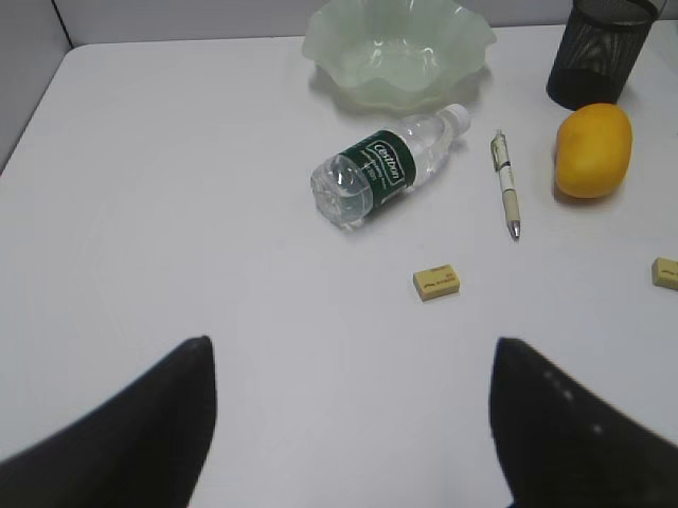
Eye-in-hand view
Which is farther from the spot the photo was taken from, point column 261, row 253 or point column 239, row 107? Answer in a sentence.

Comparing point column 239, row 107 and point column 261, row 253, the more distant object is point column 239, row 107.

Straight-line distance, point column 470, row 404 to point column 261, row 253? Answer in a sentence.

Point column 261, row 253 lies at a distance from point column 470, row 404 of about 20.5 centimeters.

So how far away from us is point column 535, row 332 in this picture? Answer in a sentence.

Point column 535, row 332 is at a depth of 39.3 centimeters.

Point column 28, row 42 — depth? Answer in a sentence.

The distance from the camera to point column 28, row 42 is 58.1 centimeters.

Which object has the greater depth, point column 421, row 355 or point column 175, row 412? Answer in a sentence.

Measured from the camera, the farther of point column 421, row 355 and point column 175, row 412 is point column 421, row 355.

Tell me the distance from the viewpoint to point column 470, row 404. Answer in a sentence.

From the look of it, point column 470, row 404 is 35.7 centimeters from the camera.

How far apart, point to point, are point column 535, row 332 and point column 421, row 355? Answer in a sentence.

As the crow flies, point column 535, row 332 to point column 421, row 355 is 9.0 centimeters.

